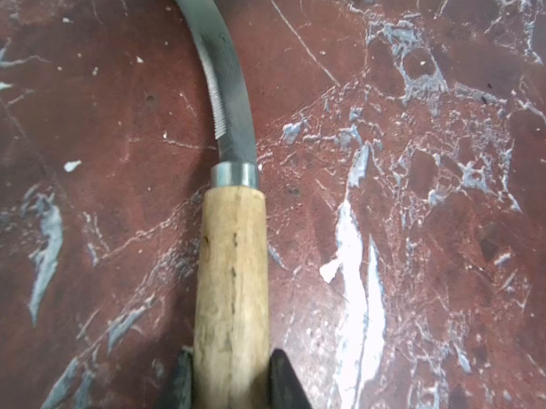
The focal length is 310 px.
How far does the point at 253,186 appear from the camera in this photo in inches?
4.01

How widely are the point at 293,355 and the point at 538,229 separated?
0.130 meters

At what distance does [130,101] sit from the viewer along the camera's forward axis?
0.375 feet

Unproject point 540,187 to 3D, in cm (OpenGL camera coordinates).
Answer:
(12.7, 0.8, -17.0)

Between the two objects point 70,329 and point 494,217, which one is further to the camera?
point 494,217

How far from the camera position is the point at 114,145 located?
0.356 feet

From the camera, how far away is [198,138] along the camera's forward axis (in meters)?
0.120

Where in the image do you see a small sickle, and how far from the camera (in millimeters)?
(232, 254), 91 millimeters

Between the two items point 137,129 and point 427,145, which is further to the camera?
point 427,145

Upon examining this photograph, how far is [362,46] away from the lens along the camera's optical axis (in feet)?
0.521

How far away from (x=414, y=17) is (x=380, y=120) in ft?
0.228

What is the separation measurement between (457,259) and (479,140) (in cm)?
6.0

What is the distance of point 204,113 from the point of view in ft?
0.405

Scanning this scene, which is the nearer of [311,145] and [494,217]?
[311,145]

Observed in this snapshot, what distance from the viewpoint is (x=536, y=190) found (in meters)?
0.169

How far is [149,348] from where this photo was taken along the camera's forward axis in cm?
9.8

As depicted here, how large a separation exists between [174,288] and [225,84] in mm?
77

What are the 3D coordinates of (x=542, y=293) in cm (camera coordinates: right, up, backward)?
(11.3, -3.5, -15.3)
